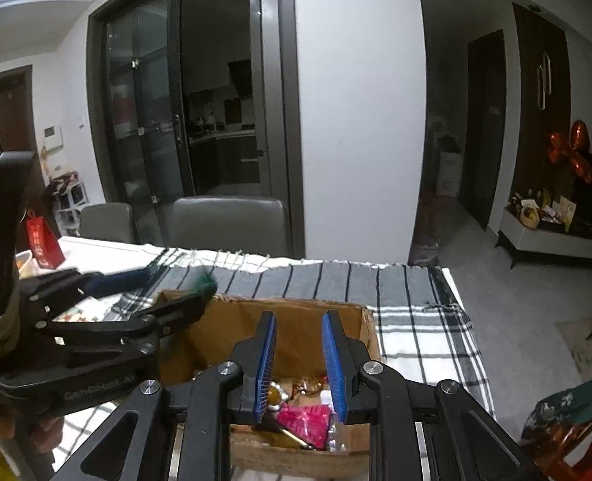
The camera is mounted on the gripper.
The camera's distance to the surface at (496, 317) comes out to 4.0ft.
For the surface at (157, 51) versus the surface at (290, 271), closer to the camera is the surface at (290, 271).
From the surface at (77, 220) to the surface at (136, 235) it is 4.9ft.
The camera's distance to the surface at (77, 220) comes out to 5.2ft.
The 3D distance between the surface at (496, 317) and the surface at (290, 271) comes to 4.9ft.
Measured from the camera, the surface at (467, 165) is 8.6ft away.
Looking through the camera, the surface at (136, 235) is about 2.5ft away.
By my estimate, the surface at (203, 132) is 11.1ft from the camera.
